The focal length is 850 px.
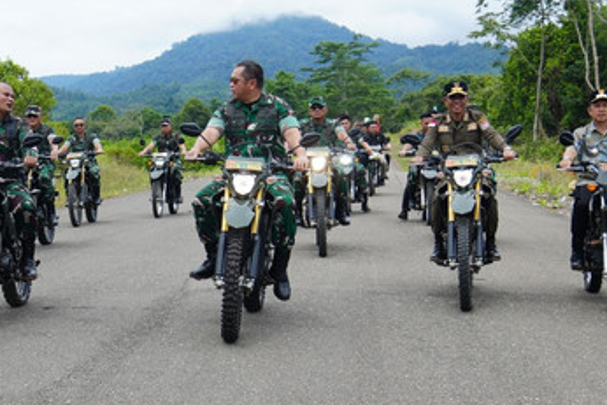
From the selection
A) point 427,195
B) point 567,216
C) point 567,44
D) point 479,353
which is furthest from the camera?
point 567,44

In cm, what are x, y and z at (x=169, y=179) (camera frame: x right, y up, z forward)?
(-288, 48, 1808)

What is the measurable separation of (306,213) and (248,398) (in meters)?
6.95

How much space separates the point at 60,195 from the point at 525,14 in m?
38.0

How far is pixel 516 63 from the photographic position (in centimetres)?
5947

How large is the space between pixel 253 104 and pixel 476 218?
95.3 inches

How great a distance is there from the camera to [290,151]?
22.8 feet

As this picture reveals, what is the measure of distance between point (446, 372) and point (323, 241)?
5.69 meters

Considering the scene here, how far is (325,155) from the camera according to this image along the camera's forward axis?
38.3ft

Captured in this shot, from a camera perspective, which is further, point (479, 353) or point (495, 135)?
point (495, 135)

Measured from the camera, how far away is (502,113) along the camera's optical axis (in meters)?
63.7

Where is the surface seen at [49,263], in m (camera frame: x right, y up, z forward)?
(-3.16, -0.78, 10.39)

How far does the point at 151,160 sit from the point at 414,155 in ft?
31.0

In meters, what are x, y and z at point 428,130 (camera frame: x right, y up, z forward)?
(1.34, 0.79, 9.39)

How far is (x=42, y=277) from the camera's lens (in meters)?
9.23

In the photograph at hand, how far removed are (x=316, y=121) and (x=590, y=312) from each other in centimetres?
694

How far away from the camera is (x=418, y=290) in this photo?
8.57 m

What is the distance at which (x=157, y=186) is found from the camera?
57.6 feet

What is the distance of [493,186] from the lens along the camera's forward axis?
28.2 feet

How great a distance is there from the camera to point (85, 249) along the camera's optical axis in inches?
462

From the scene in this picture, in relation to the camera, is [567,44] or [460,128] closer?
[460,128]

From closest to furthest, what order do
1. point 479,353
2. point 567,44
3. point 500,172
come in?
point 479,353, point 500,172, point 567,44

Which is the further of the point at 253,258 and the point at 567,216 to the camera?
the point at 567,216
